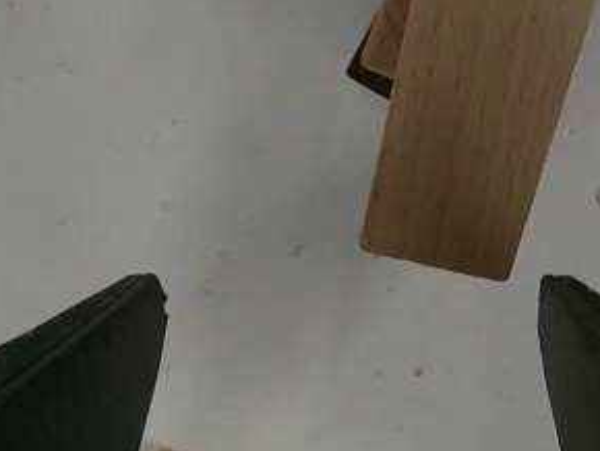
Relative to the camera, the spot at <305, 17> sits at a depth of 18.7 centimeters.
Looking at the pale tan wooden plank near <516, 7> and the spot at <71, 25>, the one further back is the spot at <71, 25>.
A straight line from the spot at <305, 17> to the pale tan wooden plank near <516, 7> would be 8.6 centimeters long.
